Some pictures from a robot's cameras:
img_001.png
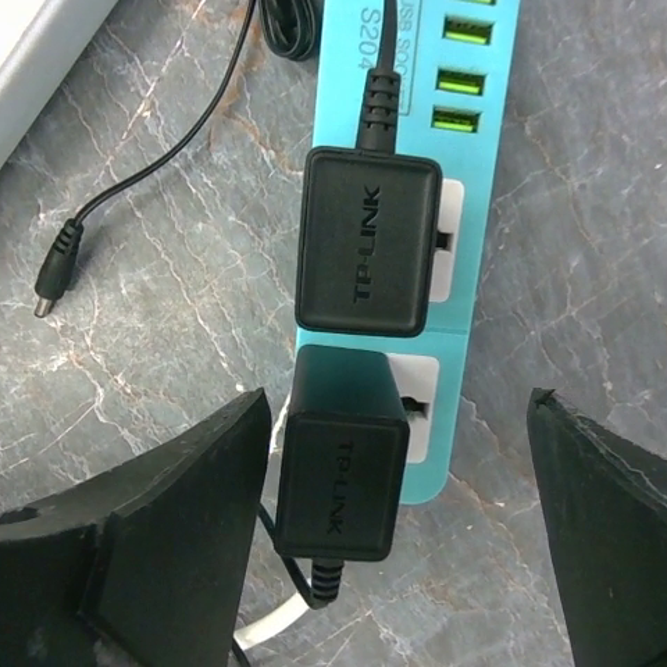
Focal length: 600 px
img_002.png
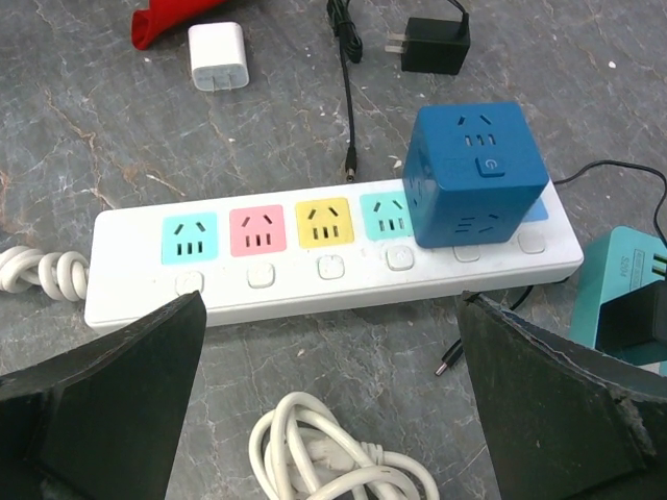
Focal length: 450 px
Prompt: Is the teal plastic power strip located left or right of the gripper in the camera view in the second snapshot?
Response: right

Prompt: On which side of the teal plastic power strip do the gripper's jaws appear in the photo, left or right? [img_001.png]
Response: left

